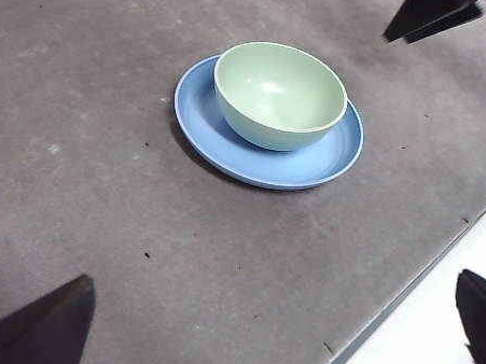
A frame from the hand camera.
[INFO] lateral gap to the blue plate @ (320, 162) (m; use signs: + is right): 0.043
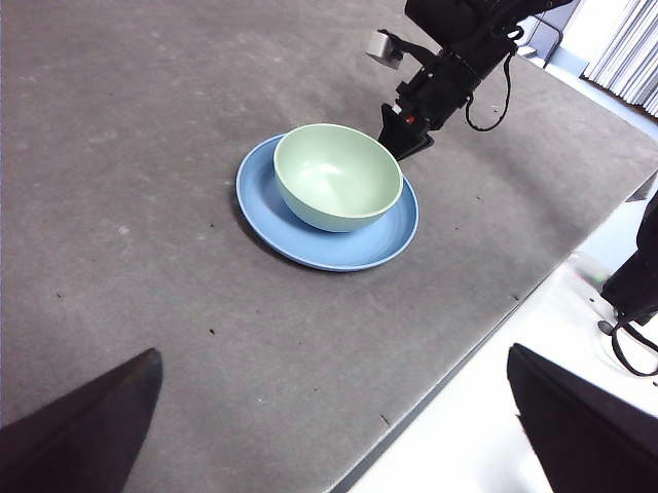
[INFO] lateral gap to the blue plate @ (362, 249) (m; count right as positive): 0.026
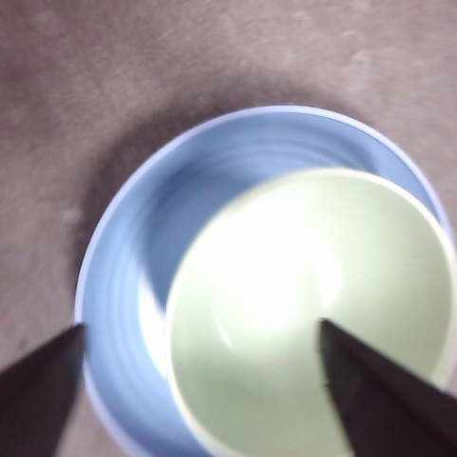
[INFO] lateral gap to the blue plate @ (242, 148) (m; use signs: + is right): 0.018
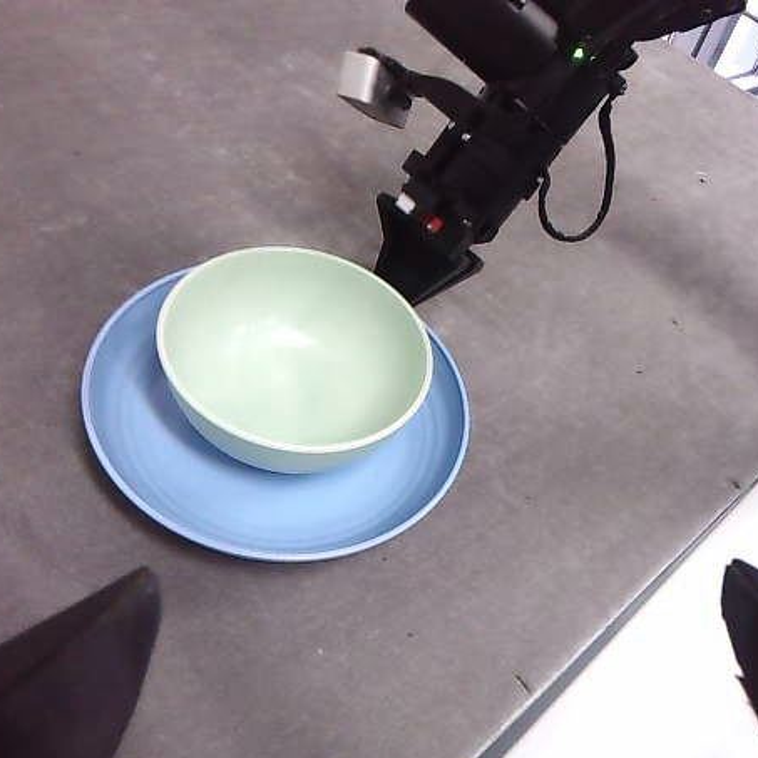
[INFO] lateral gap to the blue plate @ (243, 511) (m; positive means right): -0.105
